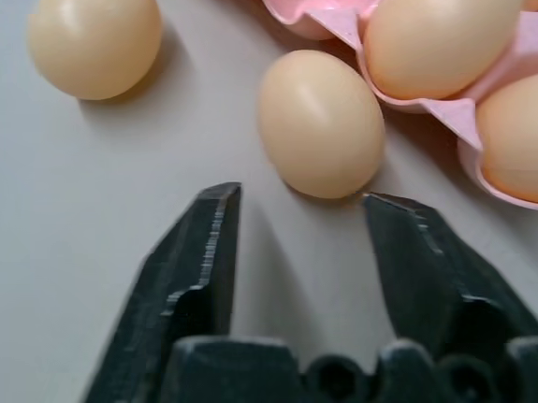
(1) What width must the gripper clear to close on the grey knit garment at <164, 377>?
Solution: I can't find the grey knit garment in this picture.
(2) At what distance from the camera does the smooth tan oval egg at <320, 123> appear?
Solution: 10.0 cm.
